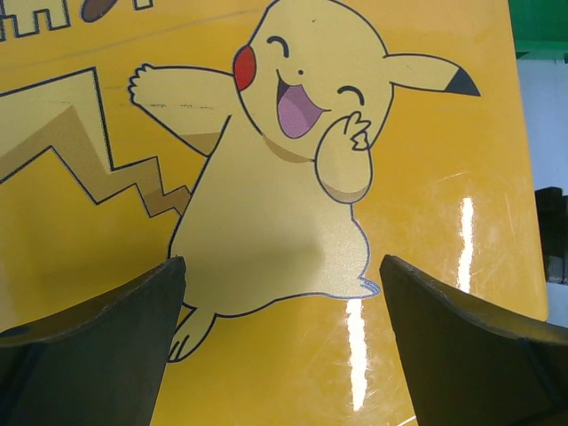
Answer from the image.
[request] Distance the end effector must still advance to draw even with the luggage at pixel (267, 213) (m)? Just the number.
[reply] 0.028
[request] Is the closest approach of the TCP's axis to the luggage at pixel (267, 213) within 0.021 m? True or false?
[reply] True.
